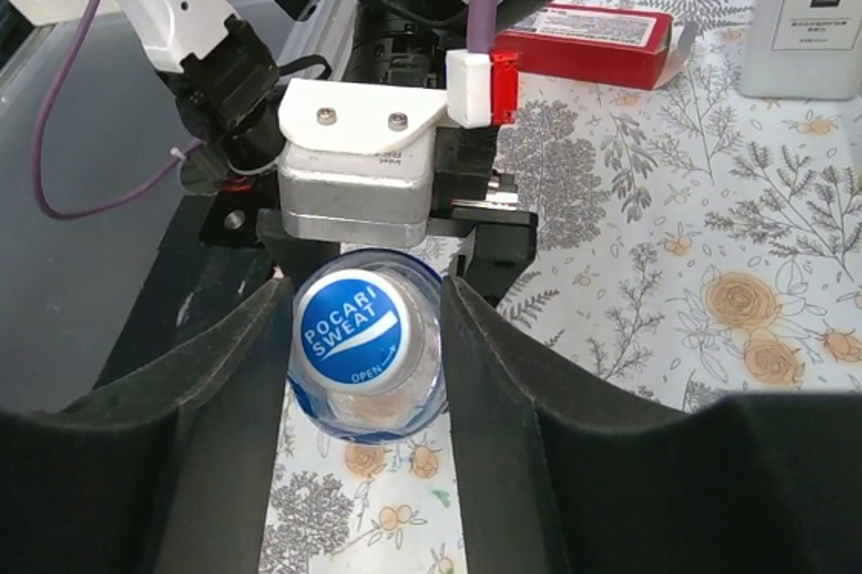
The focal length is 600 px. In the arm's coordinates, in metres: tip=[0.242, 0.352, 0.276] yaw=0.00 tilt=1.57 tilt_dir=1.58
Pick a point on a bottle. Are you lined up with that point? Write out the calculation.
Bottle: pixel (365, 359)
Where the gripper would land, going straight down: (366, 289)
Error right in the image: about -0.001 m
Error up in the image: about -0.018 m
Image right, in the arm's axes = (cos(yaw), sin(yaw)) = (cos(0.00), sin(0.00)) = (1.000, 0.000)
Image up, in the arm's axes = (-sin(yaw), cos(yaw)) = (0.000, 1.000)
Move = error right * image right + error up * image up = -0.001 * (1.000, 0.000) + (-0.018) * (0.000, 1.000) = (-0.001, -0.018) m
Target = tip + move = (0.242, 0.352) + (-0.001, -0.018) = (0.241, 0.334) m
Distance to move = sqrt((-0.001)^2 + (-0.018)^2) = 0.018 m
Lined up (within 0.02 m)? 0.018 < 0.02, so yes
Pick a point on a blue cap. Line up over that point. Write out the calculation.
Blue cap: pixel (352, 321)
Where the gripper would land, going straight down: (366, 289)
Error right in the image: about -0.003 m
Error up in the image: about -0.010 m
Image right, in the arm's axes = (cos(yaw), sin(yaw)) = (cos(0.00), sin(0.00)) = (1.000, 0.000)
Image up, in the arm's axes = (-sin(yaw), cos(yaw)) = (0.000, 1.000)
Move = error right * image right + error up * image up = -0.003 * (1.000, 0.000) + (-0.010) * (0.000, 1.000) = (-0.003, -0.010) m
Target = tip + move = (0.242, 0.352) + (-0.003, -0.010) = (0.239, 0.342) m
Distance to move = sqrt((-0.003)^2 + (-0.010)^2) = 0.010 m
Lined up to begin with (within 0.02 m)? 0.010 < 0.02, so yes
